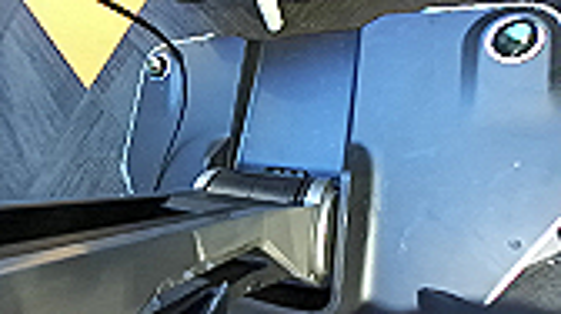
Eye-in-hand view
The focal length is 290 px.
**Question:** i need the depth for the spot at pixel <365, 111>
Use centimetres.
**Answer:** Approximately 40.0 centimetres.

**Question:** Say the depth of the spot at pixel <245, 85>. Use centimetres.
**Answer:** Estimated at 50.5 centimetres.

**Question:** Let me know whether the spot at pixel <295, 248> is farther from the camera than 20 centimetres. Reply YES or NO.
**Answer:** YES

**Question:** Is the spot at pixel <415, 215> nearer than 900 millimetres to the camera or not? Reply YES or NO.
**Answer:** YES

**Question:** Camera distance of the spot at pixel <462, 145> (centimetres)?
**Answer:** About 34.9 centimetres from the camera.

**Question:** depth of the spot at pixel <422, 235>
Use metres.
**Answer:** About 0.352 metres from the camera.

